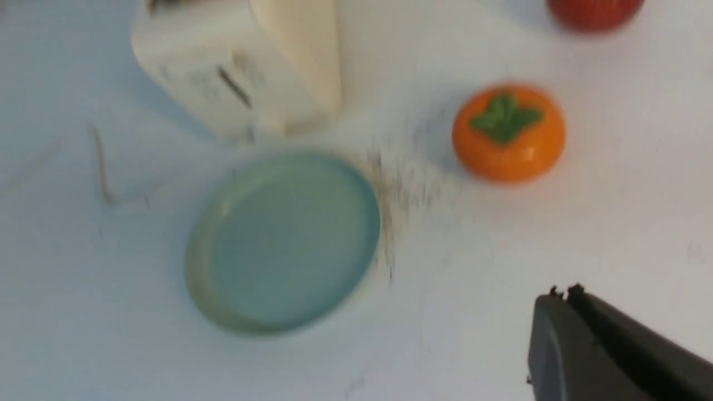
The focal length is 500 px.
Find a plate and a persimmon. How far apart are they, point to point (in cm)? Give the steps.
Plate: at (283, 244), depth ≈ 44.9 cm
Persimmon: at (508, 126), depth ≈ 38.9 cm
Offset in the image plane ≈ 20.6 cm
Depth offset = 44.9 - 38.9 = 6.0 cm
Straight-line distance = sqrt(offset in the image plane^2 + depth offset^2) = sqrt(20.6^2 + 6.0^2) = 21.5 cm
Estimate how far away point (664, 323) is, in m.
0.334
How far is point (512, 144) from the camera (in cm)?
38.1
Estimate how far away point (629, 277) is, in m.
0.357
